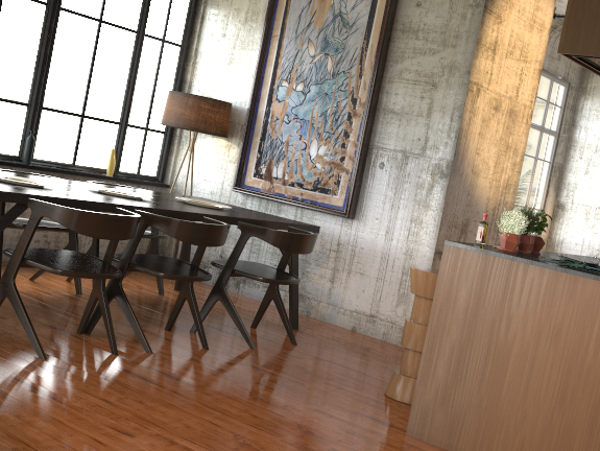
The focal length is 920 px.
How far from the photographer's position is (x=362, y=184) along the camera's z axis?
9407mm

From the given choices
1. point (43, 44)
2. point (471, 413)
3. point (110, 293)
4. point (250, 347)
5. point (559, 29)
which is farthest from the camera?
point (559, 29)

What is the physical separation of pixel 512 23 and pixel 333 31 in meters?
1.87

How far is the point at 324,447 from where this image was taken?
5284 mm

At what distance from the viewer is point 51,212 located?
6066mm

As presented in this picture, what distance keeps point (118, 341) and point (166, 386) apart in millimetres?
1121

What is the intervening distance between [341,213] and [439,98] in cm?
153

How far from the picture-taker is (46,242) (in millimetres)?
9920

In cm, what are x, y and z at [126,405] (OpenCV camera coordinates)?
(-99, 103, 539)

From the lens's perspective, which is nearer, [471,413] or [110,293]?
[471,413]

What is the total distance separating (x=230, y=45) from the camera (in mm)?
10693

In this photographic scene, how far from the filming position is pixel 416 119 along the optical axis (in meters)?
9.06

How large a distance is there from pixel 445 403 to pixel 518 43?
4.87m

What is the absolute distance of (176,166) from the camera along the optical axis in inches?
436

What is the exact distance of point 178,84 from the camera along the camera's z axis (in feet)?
36.0

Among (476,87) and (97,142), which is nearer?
(476,87)

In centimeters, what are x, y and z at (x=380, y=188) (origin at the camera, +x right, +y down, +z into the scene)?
(81, -37, 927)

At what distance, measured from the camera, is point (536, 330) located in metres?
5.37

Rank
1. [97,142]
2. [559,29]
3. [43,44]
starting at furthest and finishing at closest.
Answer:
[559,29] > [97,142] > [43,44]

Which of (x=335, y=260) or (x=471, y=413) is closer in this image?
(x=471, y=413)

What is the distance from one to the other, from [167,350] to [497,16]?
15.0 feet

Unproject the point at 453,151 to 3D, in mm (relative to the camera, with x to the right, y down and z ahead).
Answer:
(1470, -705, 8780)

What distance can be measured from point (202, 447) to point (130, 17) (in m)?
6.57
